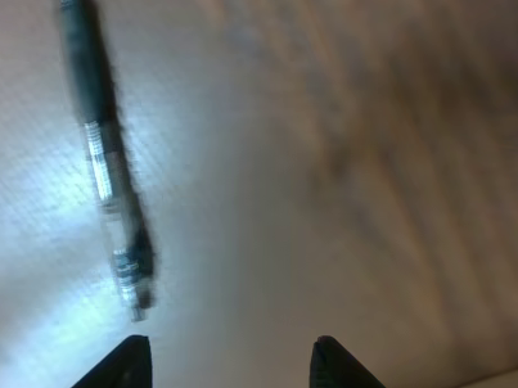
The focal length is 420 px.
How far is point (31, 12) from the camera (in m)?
0.16
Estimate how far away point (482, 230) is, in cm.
15.9
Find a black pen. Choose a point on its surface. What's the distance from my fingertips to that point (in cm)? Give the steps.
Where the fingertips would meet: at (222, 359), depth ≈ 9.5 cm
Black pen: at (85, 50), depth ≈ 15.2 cm
Ahead = object depth − fingertip depth = 15.2 − 9.5 = 5.7 cm
Right of the fingertips ≈ -5.1 cm
Down from the fingertips ≈ -9.2 cm
Distance = √(ahead² + right² + down²) = √(5.7² + (-5.1)² + (-9.2)²) = 12.0 cm
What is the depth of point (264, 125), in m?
0.16
